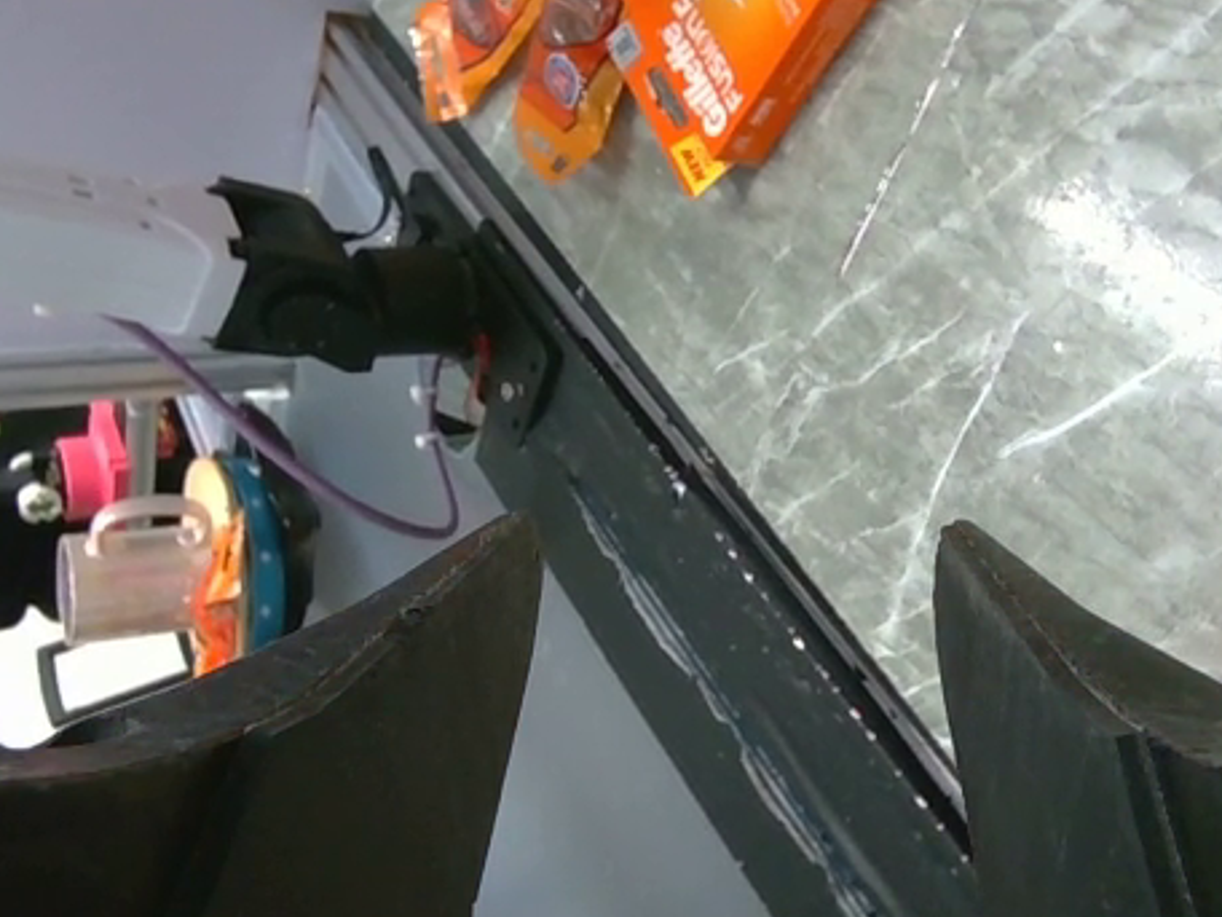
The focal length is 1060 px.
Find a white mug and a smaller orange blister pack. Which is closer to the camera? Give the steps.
White mug: pixel (124, 583), depth ≈ 79.7 cm
Smaller orange blister pack: pixel (470, 28), depth ≈ 56.1 cm
Depths: 56.1 < 79.7
Closer to the camera: smaller orange blister pack
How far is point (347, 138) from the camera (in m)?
0.759
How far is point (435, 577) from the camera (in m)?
0.116
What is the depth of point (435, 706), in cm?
10.3
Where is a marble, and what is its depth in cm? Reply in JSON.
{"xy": [1172, 239], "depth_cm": 30.1}
